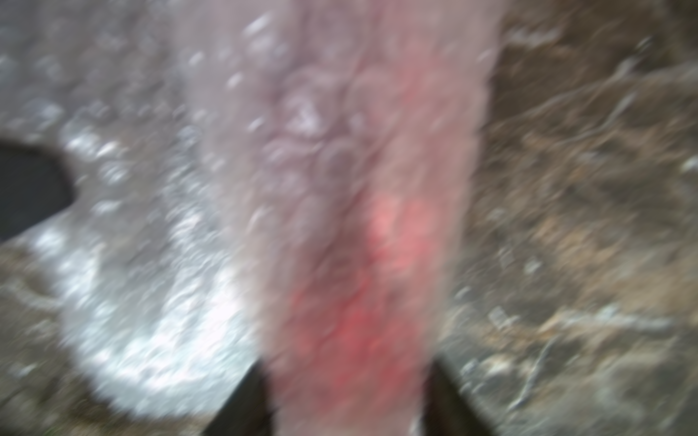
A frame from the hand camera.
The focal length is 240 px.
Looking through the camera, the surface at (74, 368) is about 7.2 inches away.
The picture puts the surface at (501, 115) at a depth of 3.4 inches.
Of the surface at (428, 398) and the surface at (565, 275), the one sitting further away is the surface at (565, 275).
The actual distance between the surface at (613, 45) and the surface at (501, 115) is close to 1.4 inches.
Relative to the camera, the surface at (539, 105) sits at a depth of 3.3 inches.
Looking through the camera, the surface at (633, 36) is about 3.0 inches away.
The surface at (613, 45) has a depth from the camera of 3.0 inches.
